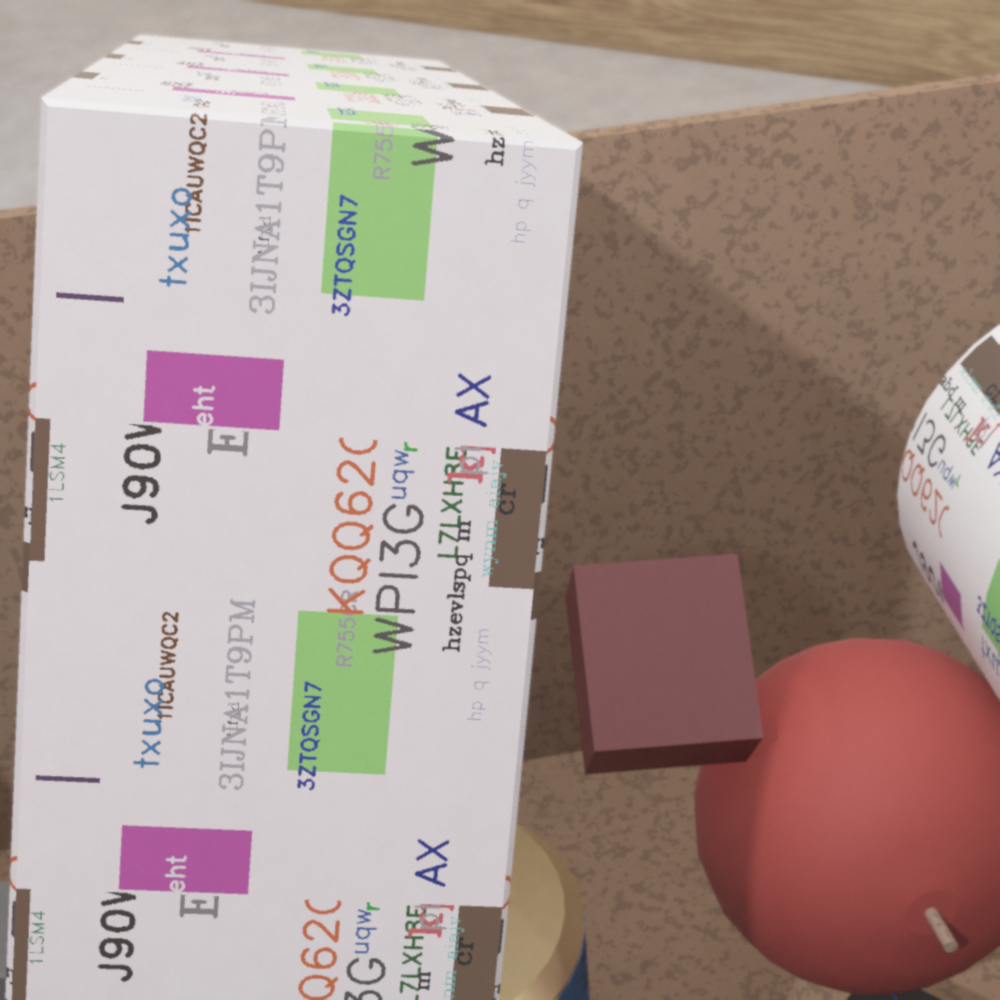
The block @ 662,664 is how far from the camera?
1: 402 millimeters
2: 612 millimeters
3: 932 millimeters
4: 1419 millimeters
1
Need the farther of point 403,851 and point 922,362 from the camera.
1: point 403,851
2: point 922,362
2
The box @ 281,524 closer than 320 millimeters to the lens?
1: No
2: Yes
2
What's the distance to point 549,419 from the camera position?
1: 252 millimeters
2: 423 millimeters
1
